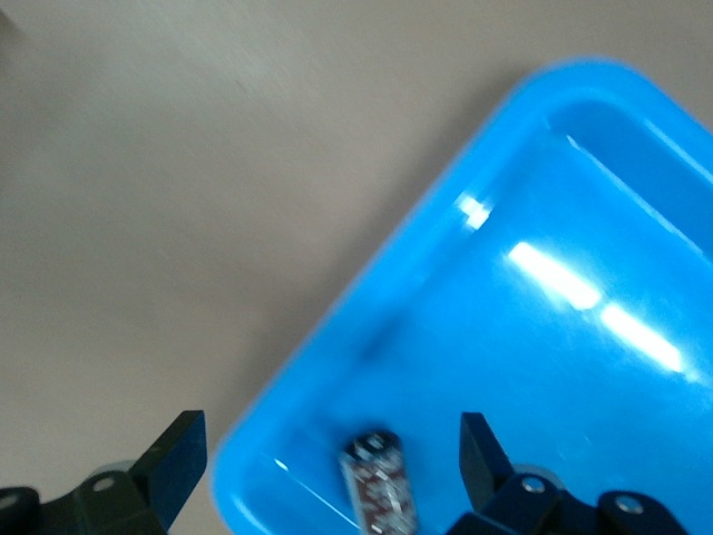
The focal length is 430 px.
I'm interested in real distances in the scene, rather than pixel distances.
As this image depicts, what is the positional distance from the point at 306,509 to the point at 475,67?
22.9 centimetres

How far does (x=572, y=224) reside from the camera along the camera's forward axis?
0.196 metres

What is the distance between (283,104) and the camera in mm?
201

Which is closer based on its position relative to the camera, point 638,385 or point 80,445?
point 638,385

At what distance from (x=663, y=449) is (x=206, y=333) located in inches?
9.18

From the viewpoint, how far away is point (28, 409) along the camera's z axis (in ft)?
0.766

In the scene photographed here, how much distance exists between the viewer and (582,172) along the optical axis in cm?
19.2

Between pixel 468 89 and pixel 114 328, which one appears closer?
pixel 468 89

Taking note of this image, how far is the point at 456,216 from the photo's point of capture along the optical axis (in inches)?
6.82

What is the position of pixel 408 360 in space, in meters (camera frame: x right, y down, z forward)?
(0.024, 0.043, 0.211)

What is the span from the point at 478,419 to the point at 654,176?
127mm

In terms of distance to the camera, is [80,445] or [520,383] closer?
[520,383]

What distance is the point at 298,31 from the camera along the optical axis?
0.196m

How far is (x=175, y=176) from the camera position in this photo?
0.210 meters

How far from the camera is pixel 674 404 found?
0.672ft

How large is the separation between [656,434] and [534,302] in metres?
0.090

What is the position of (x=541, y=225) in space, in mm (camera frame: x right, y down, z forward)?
(83, -21, 197)

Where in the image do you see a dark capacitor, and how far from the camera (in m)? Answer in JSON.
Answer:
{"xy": [379, 482], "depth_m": 0.197}
